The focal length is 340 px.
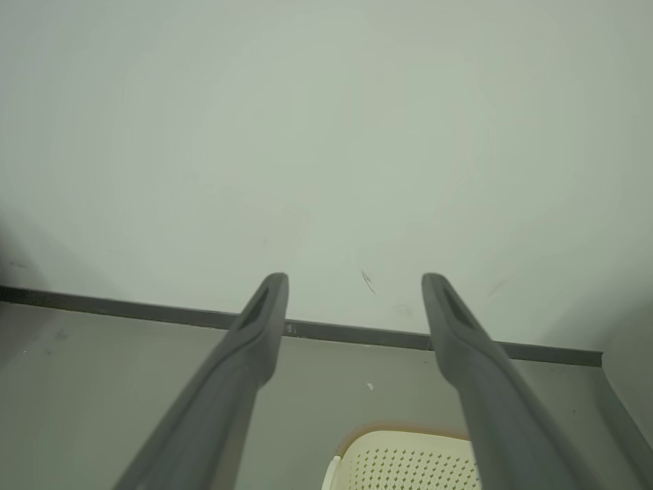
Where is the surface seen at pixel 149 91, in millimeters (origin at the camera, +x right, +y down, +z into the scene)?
(-280, -244, 547)

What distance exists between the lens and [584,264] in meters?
0.588

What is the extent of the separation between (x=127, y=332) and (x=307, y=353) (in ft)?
1.297

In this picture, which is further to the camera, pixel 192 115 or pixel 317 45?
pixel 192 115

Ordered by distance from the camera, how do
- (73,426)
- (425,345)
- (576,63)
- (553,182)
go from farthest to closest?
(425,345), (73,426), (553,182), (576,63)

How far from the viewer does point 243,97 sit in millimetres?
531

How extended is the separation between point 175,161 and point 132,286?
336 mm

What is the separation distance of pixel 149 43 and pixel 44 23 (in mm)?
170

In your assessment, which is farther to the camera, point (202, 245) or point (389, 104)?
point (202, 245)

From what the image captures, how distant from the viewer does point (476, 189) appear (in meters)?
0.547

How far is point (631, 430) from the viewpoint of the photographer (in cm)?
49.9

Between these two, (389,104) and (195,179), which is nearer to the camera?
(389,104)

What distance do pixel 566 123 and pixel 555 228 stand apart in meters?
0.186

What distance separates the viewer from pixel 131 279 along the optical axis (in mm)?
768

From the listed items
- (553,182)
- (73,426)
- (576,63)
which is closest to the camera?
(576,63)

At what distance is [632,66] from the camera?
1.335 feet

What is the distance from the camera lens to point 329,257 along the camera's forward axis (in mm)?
665

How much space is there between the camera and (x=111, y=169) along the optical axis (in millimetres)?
635

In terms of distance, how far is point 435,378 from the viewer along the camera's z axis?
691mm

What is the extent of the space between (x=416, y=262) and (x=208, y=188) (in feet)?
1.337

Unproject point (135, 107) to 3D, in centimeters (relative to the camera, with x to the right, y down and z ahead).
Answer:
(-30.9, -22.4, 56.5)

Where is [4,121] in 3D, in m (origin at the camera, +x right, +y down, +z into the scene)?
(-0.569, -0.218, 0.612)

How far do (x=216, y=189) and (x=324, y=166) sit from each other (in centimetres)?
20.1
